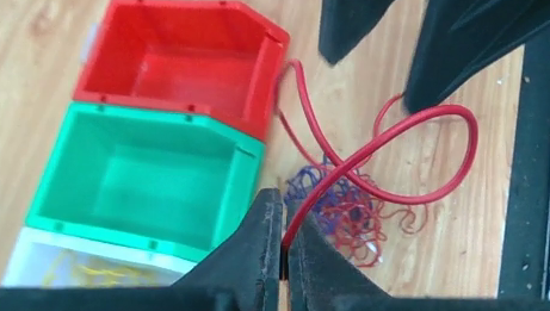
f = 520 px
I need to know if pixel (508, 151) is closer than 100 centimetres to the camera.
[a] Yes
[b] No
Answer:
a
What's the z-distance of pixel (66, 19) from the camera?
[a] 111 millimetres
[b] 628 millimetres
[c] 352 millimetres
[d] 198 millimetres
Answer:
b
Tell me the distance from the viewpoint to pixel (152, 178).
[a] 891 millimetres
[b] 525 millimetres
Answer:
b
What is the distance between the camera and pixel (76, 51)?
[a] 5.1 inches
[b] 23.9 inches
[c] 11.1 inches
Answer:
b
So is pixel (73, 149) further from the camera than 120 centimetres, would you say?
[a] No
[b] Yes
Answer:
a
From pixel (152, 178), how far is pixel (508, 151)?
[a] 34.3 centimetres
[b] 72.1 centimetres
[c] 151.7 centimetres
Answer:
a
